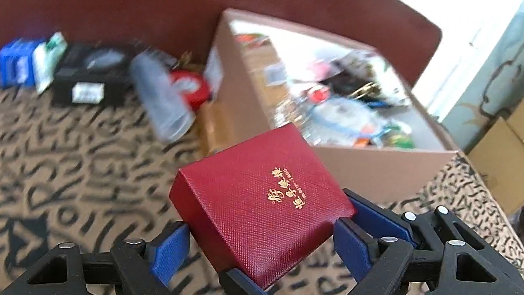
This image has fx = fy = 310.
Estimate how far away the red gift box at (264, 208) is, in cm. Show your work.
Physical size ≈ 6.3 cm
Endpoints: (224, 150), (300, 260)
Size in pixels = sqrt((300 - 224)^2 + (260 - 150)^2) = 134 px
Distance = focal length * physical size / size in pixels = 310 * 6.3 / 134 = 14.6 cm
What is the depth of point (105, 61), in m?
0.36
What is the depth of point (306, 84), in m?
0.42
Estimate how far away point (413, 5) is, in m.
0.56
